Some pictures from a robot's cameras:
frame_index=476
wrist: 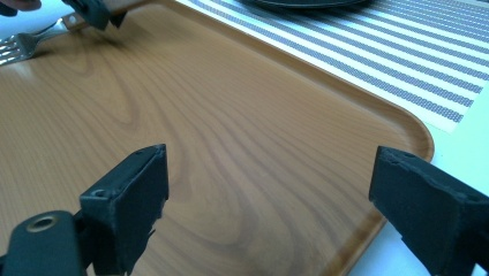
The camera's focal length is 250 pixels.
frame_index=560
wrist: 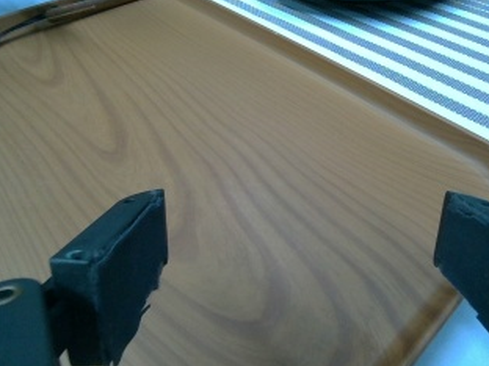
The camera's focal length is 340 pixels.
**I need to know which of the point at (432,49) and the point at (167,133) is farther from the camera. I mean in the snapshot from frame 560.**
point at (432,49)

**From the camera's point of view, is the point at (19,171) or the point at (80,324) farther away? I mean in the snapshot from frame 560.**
point at (19,171)

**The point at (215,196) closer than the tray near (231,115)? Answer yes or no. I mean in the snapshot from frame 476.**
Yes.

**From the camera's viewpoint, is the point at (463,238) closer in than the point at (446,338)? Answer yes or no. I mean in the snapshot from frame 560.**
Yes.

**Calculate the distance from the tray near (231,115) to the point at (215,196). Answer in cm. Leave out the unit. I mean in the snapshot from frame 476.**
7.0

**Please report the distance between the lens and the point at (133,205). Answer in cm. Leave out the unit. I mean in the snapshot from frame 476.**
6.8

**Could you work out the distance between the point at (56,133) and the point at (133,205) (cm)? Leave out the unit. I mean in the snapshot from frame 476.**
17.1

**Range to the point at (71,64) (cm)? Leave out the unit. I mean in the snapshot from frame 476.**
25.6

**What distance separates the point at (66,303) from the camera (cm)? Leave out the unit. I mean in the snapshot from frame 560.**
6.3

